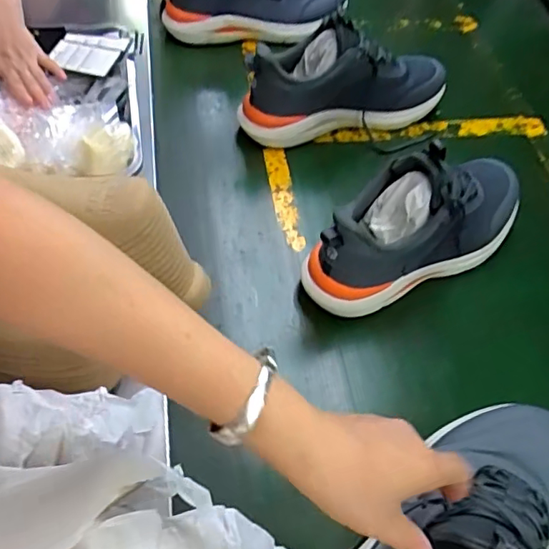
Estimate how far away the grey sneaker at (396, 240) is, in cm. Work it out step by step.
Edge pixels: (300, 279), (517, 178)
Real size parallel to the image plane ≈ 28.7 cm
Size in pixels = √((517 - 300)² + (279 - 178)²) = 239 px
Focal length ≈ 540 px
Distance from the camera = focal length · real size / size in pixels = 540 · 28.7 / 239 = 64.8 cm
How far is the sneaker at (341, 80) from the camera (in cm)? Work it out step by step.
Edge pixels: (237, 111), (446, 75)
Real size parallel to the image plane ≈ 31.7 cm
Size in pixels = √((446 - 237)² + (111 - 75)²) = 212 px
Distance from the camera = focal length · real size / size in pixels = 540 · 31.7 / 212 = 80.7 cm
